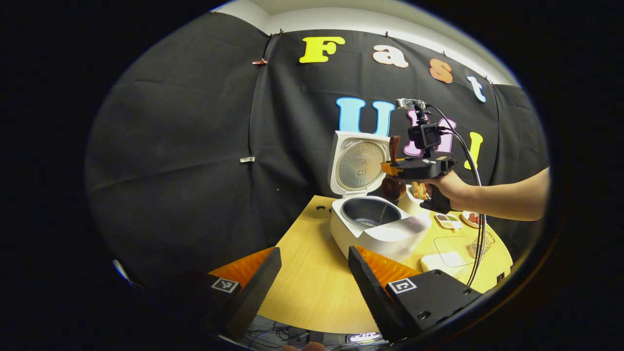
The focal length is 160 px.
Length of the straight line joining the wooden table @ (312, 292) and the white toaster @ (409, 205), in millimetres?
541

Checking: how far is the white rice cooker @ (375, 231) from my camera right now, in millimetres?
328

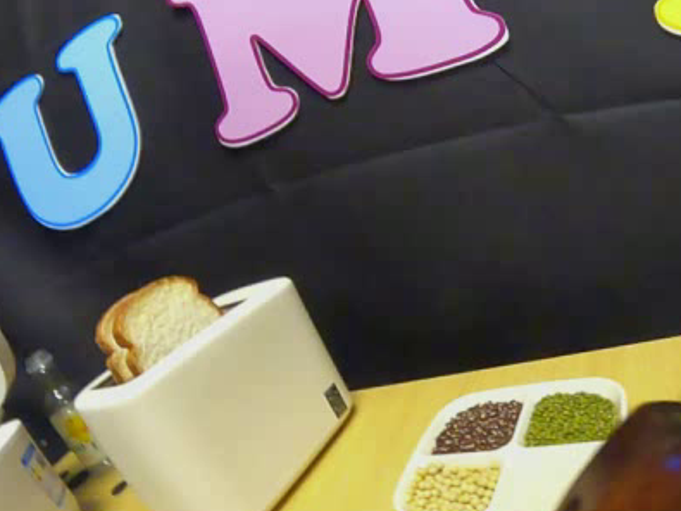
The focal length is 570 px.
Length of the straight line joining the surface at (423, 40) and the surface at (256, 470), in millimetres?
480

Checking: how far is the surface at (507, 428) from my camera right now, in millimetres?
354

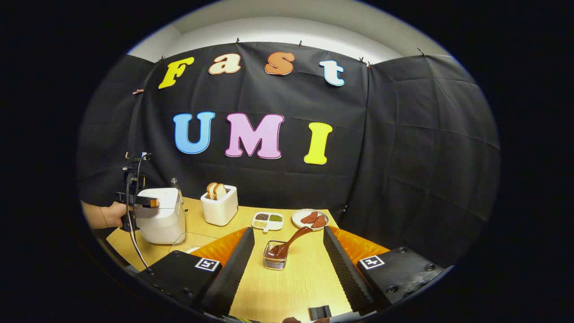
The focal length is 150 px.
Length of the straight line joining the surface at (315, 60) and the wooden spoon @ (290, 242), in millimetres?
1235

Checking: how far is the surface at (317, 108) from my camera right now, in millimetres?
851

